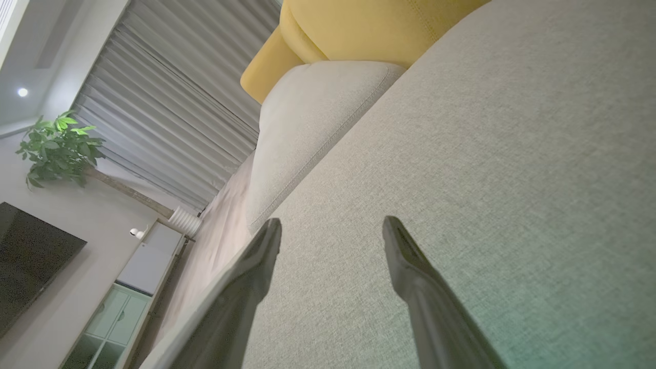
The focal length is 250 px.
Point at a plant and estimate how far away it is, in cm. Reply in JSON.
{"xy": [56, 148], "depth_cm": 240.9}
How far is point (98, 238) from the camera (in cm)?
250.7
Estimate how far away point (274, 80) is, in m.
2.605
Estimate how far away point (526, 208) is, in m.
0.141
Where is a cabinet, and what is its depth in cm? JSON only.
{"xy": [134, 286], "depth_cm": 209.2}
